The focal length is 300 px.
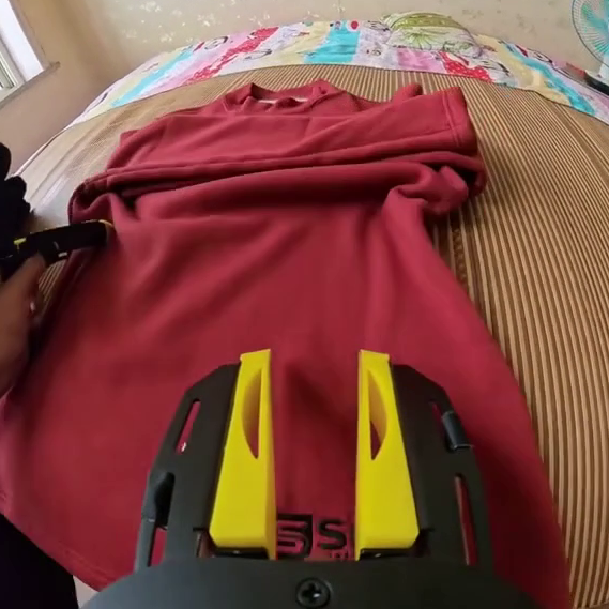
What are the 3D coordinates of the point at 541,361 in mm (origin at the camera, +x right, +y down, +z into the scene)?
(180, 35, 184)

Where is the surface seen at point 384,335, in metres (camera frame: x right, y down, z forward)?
(0.057, 0.021, 0.209)

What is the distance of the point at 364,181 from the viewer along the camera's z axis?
10.95 inches

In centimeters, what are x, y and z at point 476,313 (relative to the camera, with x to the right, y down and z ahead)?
(12.5, 0.2, 19.9)

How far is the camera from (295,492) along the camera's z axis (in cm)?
15.9

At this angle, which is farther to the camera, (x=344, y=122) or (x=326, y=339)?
(x=344, y=122)

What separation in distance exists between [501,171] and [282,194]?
0.892ft

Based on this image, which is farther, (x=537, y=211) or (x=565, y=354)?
(x=537, y=211)

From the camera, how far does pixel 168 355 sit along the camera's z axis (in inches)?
8.55

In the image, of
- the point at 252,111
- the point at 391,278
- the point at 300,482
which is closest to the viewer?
the point at 300,482

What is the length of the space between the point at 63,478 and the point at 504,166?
0.570 m

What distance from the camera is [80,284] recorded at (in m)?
0.274

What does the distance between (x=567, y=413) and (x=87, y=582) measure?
1.254 ft

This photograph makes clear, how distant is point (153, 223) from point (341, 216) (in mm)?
190

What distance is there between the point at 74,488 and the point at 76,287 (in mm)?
203

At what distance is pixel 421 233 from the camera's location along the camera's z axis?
0.239 metres

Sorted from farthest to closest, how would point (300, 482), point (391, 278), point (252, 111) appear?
point (252, 111) → point (391, 278) → point (300, 482)

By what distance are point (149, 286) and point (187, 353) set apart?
83 mm

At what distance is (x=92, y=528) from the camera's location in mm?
147

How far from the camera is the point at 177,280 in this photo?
25.3 centimetres

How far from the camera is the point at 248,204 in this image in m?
0.294

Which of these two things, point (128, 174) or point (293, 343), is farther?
point (128, 174)

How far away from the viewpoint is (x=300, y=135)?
0.341 meters
